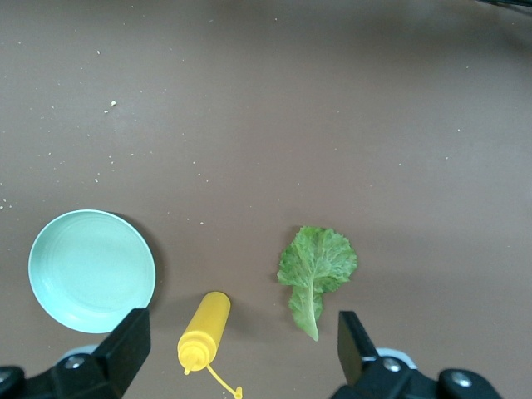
- In this frame rotated by 180 degrees, is the yellow squeeze bottle seen at (198,344) to the right or left of the leaf? Answer in JSON.
- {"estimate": "right"}
- From the camera's spot, on which side of the leaf should I tell someone to look for the yellow squeeze bottle seen at (198,344), right or left? Answer in JSON.
- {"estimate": "left"}
- Discarding the one that sits higher in the picture, which of the yellow squeeze bottle seen at (198,344) or the leaf is kept? Answer in JSON.
- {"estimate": "the yellow squeeze bottle"}
